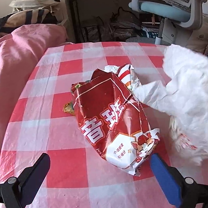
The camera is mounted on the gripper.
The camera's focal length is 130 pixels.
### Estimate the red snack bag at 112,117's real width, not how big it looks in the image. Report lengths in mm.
around 71 millimeters

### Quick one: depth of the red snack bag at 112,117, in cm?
around 13.9 centimeters

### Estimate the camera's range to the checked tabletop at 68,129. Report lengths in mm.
around 184 millimeters

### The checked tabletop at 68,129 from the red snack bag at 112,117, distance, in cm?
around 7.8 centimeters

